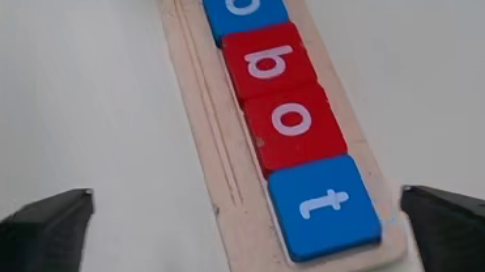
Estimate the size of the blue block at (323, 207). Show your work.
Real size ~ 2.8 cm
Edge pixels: (279, 219), (368, 196)
Apparent size = sqrt((368 - 279)**2 + (219 - 196)**2) = 92 px
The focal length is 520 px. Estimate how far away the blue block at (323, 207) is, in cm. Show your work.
Distance = focal length * real size / apparent size = 520 * 2.8 / 92 = 15.8 cm
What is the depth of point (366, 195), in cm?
15.7
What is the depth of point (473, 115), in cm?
18.1
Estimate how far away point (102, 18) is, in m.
0.204
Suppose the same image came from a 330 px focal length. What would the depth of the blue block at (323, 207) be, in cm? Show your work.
Distance = focal length * real size / apparent size = 330 * 2.8 / 92 = 10.0 cm
